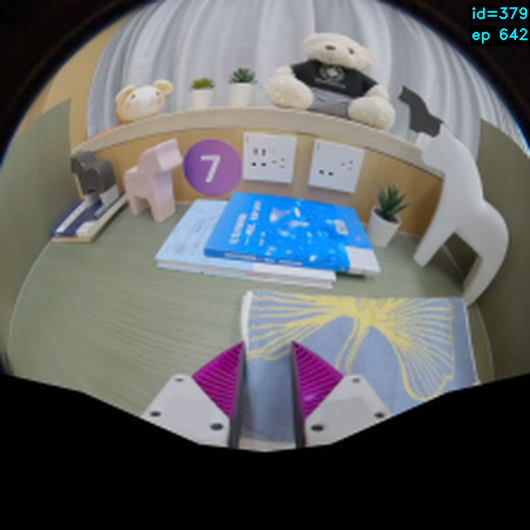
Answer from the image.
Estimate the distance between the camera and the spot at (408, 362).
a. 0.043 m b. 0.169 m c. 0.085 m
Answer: b
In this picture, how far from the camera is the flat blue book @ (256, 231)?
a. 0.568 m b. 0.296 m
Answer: b
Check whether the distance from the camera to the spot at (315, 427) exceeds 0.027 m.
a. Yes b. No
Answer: a
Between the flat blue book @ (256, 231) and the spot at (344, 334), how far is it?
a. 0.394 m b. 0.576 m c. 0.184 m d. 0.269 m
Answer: c
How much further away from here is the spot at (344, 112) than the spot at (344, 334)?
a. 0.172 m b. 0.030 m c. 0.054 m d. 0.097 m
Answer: d
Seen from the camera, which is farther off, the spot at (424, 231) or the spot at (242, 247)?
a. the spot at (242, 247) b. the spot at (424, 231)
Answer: b
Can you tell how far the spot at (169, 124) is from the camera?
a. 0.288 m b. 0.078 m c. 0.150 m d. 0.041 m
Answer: a
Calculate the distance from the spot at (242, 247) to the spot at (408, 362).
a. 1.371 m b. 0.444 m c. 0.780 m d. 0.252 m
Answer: d
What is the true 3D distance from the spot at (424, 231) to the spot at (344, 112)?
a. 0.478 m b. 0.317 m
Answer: b
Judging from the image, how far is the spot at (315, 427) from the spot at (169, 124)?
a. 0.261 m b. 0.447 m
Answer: b
